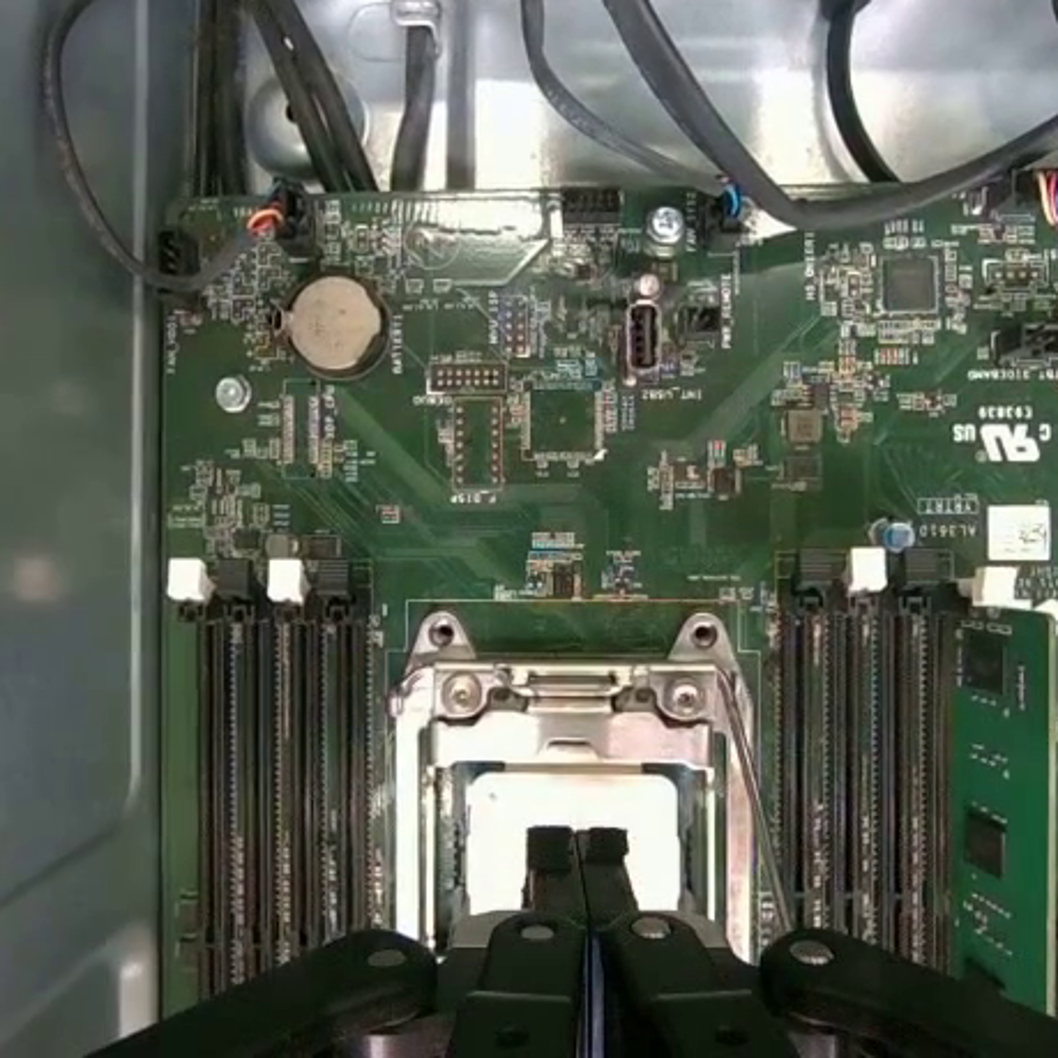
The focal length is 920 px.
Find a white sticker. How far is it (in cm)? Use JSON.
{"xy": [1019, 529], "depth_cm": 19.2}
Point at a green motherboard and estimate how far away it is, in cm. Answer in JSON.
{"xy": [941, 452], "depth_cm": 19.3}
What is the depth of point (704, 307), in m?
0.188
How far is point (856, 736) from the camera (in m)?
0.190
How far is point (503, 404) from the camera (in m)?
0.198
